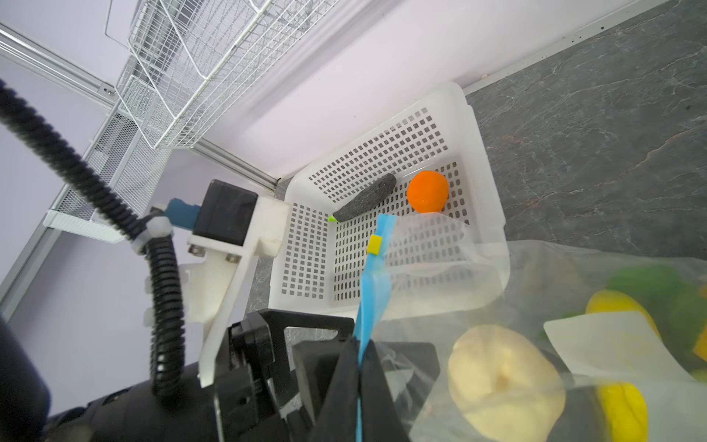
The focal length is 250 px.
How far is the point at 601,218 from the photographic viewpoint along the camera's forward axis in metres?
0.255

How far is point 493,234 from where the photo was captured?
0.717 feet

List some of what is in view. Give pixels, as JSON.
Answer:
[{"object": "crinkly bag", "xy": [536, 268]}]

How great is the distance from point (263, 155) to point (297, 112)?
0.217m

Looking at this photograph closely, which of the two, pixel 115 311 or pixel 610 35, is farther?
pixel 115 311

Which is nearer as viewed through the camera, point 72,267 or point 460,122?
point 460,122

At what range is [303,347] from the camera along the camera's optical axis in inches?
3.91

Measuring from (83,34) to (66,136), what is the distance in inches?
7.53

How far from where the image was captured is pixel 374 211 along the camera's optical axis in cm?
46.3

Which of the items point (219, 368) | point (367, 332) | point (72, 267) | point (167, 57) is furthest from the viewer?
point (72, 267)

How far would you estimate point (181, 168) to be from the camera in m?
0.646

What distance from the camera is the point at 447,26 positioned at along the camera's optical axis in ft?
1.221

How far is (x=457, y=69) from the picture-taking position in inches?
16.74

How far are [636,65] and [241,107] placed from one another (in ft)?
2.139

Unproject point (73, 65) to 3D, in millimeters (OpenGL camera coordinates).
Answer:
(-578, 279, -503)

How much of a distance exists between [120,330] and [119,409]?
57.3cm

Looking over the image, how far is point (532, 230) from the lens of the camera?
0.957 ft

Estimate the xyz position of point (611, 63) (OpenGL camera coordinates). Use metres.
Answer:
(0.307, 0.169, -0.300)
